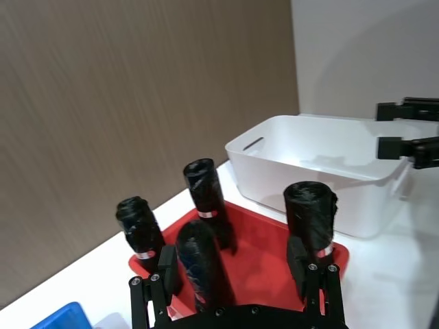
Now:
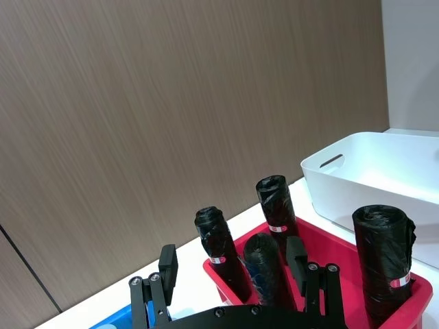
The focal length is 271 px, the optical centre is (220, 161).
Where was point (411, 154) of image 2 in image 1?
[322, 135]
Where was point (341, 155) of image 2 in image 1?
[262, 137]
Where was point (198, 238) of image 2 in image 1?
[121, 233]
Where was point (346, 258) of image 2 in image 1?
[274, 236]
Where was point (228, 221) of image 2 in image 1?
[154, 211]
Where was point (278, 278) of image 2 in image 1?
[214, 266]
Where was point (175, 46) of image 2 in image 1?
[79, 12]
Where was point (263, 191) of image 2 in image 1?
[191, 176]
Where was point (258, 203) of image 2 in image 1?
[186, 189]
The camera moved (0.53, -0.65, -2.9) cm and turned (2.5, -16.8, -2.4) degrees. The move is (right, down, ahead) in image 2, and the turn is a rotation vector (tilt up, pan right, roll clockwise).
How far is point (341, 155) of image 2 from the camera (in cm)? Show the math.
Same point in image 1: (262, 137)
Lens distortion: small
Corrected for the turn = (262, 137) rotated by (-2.5, 16.8, 2.4) degrees = (350, 151)
Parallax in x = 350 - 341 = 9 px, too small to triangulate
Depth ≈ 60.4 cm
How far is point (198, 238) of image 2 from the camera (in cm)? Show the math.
Same point in image 1: (121, 233)
Lens distortion: small
Corrected for the turn = (121, 233) rotated by (-2.5, 16.8, 2.4) degrees = (201, 239)
Parallax in x = 201 - 198 = 3 px, too small to triangulate
Depth ≈ 61.5 cm
